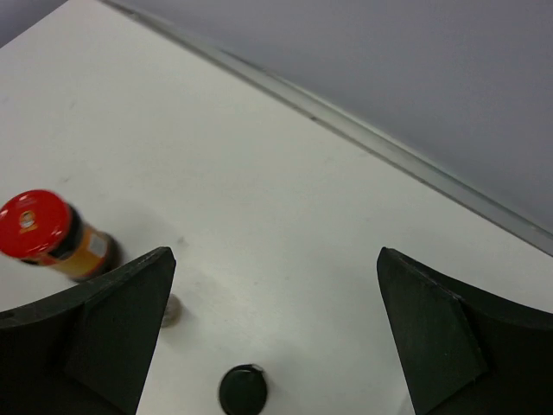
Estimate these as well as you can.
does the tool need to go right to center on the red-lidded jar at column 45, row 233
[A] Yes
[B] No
[B] No
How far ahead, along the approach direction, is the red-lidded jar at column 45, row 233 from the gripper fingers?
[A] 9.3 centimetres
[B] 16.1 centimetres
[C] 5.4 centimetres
[A] 9.3 centimetres
